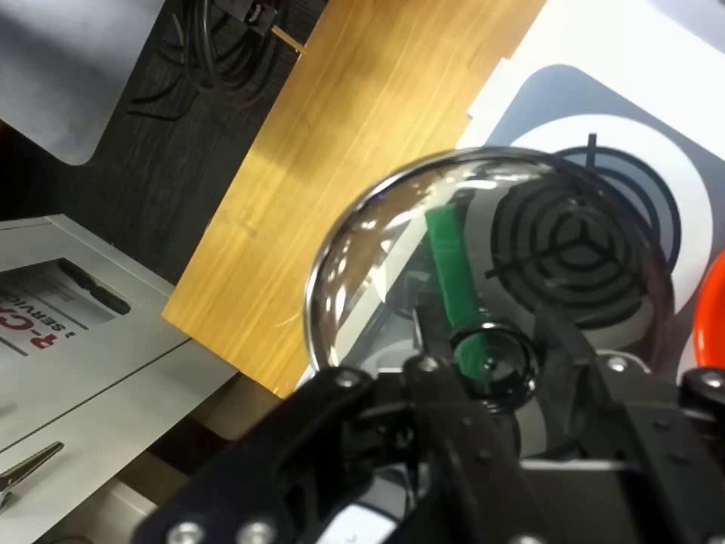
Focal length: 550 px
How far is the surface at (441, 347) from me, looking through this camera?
13.7 centimeters
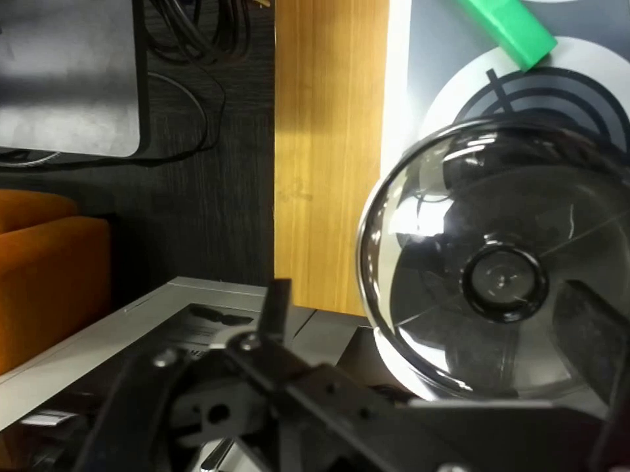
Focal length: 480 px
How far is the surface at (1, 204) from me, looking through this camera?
105.7 centimeters
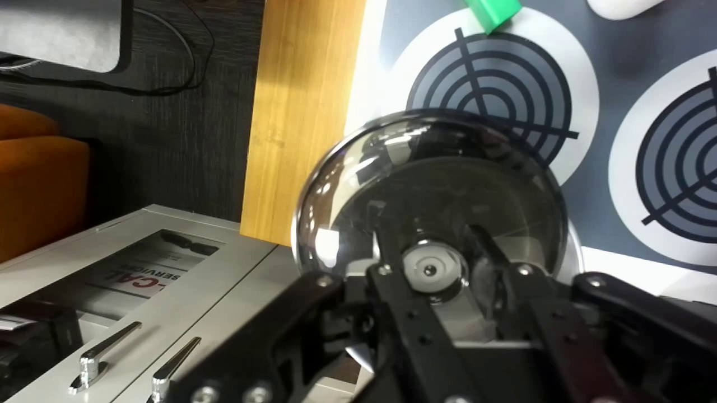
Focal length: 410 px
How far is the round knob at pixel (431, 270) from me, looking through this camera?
16.9 centimeters
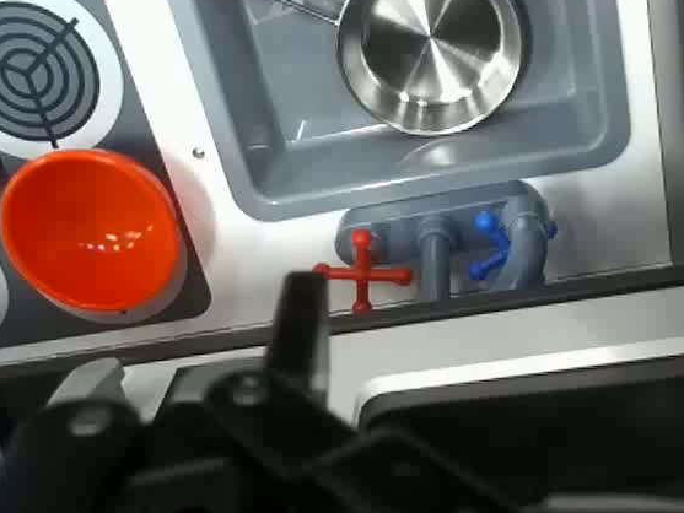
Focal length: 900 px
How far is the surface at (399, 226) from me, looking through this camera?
54.8 centimeters
